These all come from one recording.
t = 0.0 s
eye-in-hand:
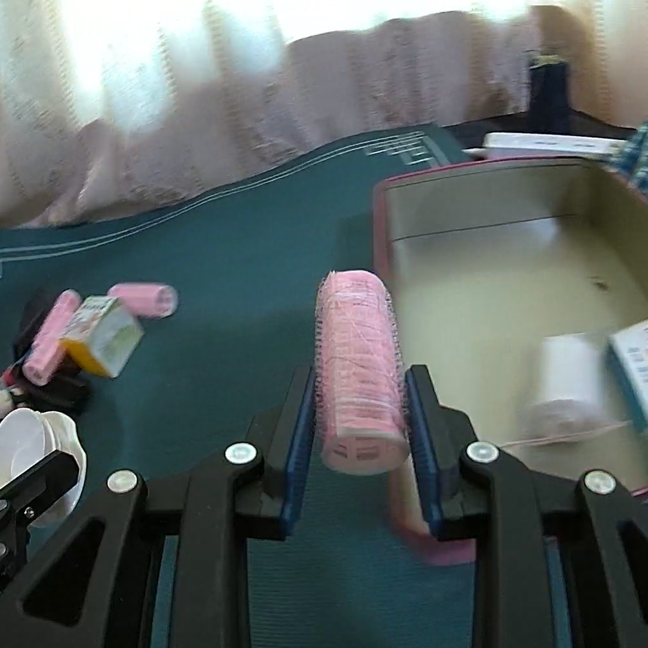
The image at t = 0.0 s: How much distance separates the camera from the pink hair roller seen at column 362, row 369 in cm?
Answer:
The pink hair roller seen at column 362, row 369 sits about 10.8 cm away.
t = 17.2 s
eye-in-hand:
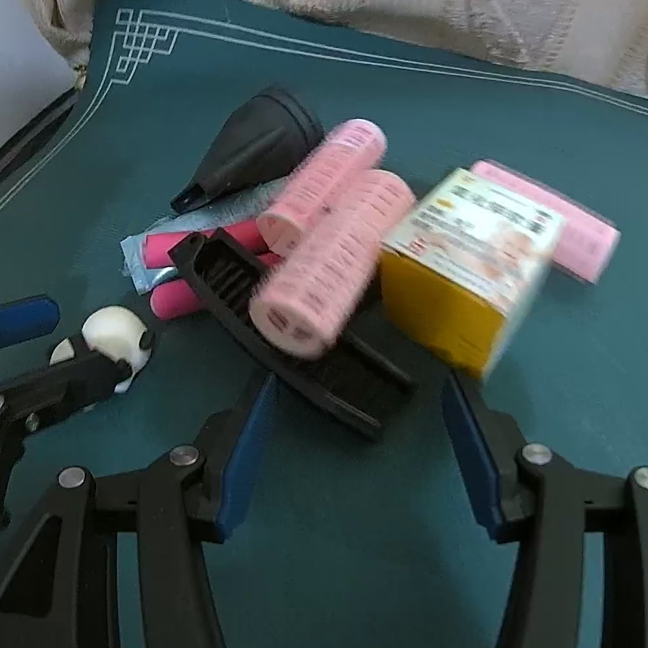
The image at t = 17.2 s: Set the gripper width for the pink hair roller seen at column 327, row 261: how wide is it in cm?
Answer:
Around 2.4 cm, I'd say.
